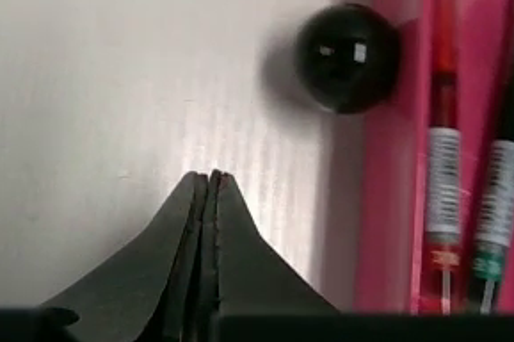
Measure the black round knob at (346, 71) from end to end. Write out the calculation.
True size ≈ 2.9 cm
Edge pixels: (346, 4), (346, 113)
Size in the image = 113 - 4 = 109 px
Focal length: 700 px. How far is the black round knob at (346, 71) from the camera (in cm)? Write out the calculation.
Depth = focal length · true size / size in the image = 700 · 2.9 / 109 = 18.6 cm
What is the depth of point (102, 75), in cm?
20.3
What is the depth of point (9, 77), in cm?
19.7
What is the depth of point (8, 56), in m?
0.199
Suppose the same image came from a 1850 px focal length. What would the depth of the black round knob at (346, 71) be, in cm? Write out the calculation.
Depth = focal length · true size / size in the image = 1850 · 2.9 / 109 = 49.2 cm
